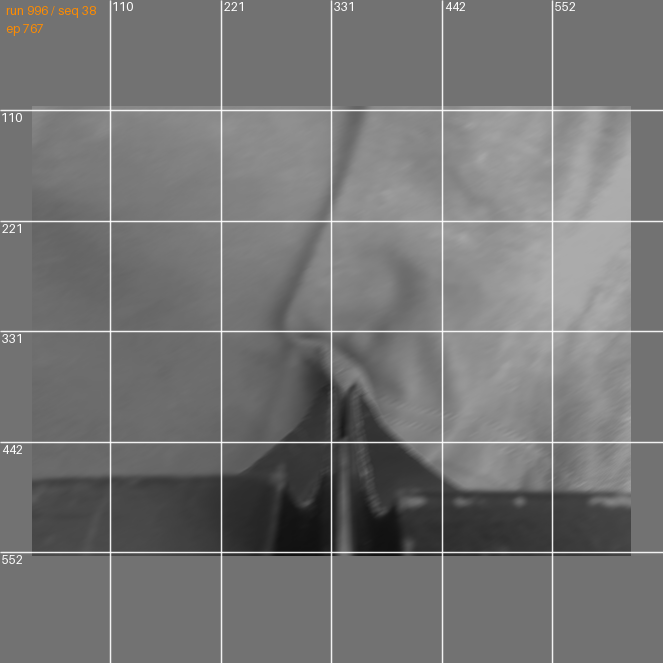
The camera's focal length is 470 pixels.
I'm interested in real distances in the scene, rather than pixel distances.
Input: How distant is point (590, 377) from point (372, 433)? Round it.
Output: around 0.10 meters
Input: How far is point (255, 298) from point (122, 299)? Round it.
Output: around 0.04 meters
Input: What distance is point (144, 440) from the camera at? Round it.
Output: around 0.15 meters
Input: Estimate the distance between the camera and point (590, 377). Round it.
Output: around 0.16 meters
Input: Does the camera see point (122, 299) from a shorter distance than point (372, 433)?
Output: no
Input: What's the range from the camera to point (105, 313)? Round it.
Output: around 0.14 meters
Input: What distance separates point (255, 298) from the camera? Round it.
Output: around 0.15 meters
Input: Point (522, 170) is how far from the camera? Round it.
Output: around 0.14 meters
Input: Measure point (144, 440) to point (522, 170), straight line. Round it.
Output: around 0.14 meters
